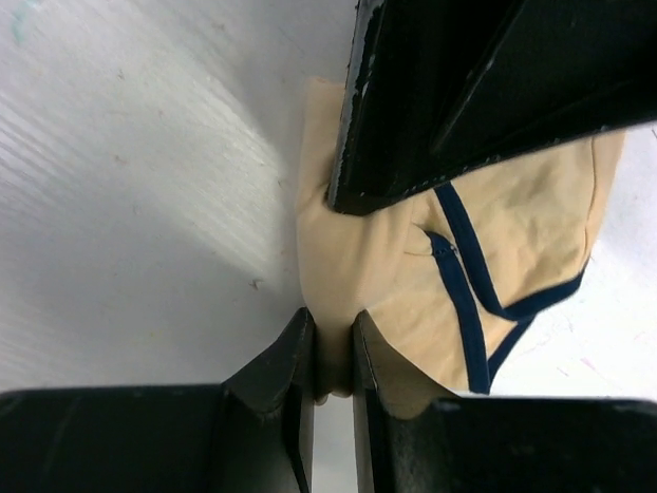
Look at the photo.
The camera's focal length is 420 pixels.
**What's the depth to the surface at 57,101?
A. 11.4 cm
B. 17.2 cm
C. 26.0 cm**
A. 11.4 cm

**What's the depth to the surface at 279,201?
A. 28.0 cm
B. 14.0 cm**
B. 14.0 cm

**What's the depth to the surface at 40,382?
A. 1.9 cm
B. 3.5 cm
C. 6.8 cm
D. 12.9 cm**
D. 12.9 cm

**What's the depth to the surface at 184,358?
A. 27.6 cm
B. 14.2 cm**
B. 14.2 cm

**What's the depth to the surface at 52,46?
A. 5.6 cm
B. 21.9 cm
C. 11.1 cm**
C. 11.1 cm

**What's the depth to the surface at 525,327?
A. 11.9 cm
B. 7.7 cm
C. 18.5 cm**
C. 18.5 cm

